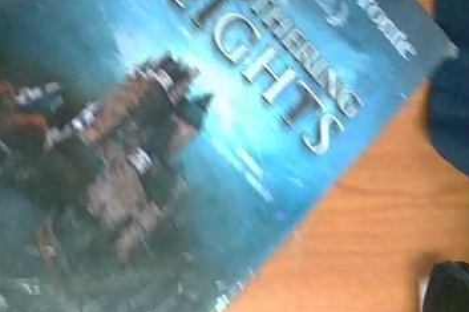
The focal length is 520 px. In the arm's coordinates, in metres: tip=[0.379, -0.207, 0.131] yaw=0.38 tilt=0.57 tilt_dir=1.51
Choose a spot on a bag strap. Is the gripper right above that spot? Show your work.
Bag strap: pixel (461, 51)
Where the gripper would land: (117, 220)
Gap right in the picture ≈ 0.160 m
Gap up in the picture ≈ 0.070 m
Picture right, in the arm's axes = (cos(yaw), sin(yaw)) = (cos(0.38), sin(0.38)) = (0.929, 0.371)
Picture up, in the arm's axes = (-sin(yaw), cos(yaw)) = (-0.371, 0.929)
Move = gap right * picture right + gap up * picture up = 0.160 * (0.929, 0.371) + 0.070 * (-0.371, 0.929) = (0.123, 0.124) m
Target = tip + move = (0.379, -0.207) + (0.123, 0.124) = (0.502, -0.083) m
Distance to move = sqrt(0.123^2 + 0.124^2) = 0.175 m
Lined up (within 0.02 m)? 0.175 >= 0.02, so no
